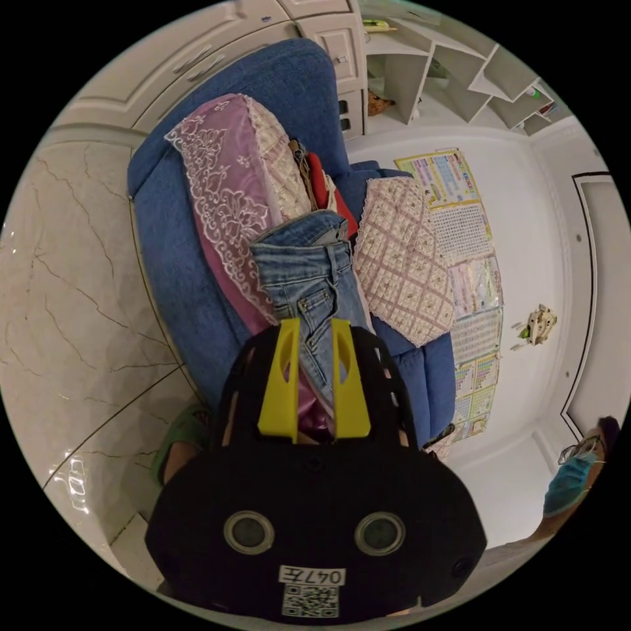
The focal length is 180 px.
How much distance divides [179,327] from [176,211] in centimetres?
27.0

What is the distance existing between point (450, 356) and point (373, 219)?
0.969 m

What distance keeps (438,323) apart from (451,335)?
0.552m

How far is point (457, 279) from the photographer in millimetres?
1127

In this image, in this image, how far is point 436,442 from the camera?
122.2cm

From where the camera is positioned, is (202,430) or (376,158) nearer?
(202,430)

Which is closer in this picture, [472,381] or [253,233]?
[253,233]

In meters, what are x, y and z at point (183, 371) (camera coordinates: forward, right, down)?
(0.491, -0.435, 0.161)

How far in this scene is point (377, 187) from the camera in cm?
70.3

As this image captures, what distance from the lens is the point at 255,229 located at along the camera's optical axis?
0.226 metres

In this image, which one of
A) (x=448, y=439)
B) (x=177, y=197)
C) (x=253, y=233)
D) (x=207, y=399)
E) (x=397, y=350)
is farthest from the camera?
(x=448, y=439)

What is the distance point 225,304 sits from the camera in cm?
32.1

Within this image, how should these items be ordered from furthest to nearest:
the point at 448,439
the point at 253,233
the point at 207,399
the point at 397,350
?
the point at 448,439 → the point at 397,350 → the point at 207,399 → the point at 253,233

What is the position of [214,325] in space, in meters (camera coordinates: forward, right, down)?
(0.347, -0.215, 0.007)

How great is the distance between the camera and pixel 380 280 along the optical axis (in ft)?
2.629

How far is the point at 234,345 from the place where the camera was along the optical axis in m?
0.356

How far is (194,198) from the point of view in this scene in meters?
0.224

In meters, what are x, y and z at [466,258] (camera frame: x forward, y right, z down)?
(1.063, 1.083, -0.462)

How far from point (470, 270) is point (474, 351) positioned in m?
0.701

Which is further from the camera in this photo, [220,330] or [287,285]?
[220,330]

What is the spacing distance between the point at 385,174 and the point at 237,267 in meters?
0.935

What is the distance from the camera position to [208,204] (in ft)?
0.729

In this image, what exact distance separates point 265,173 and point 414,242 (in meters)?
0.802
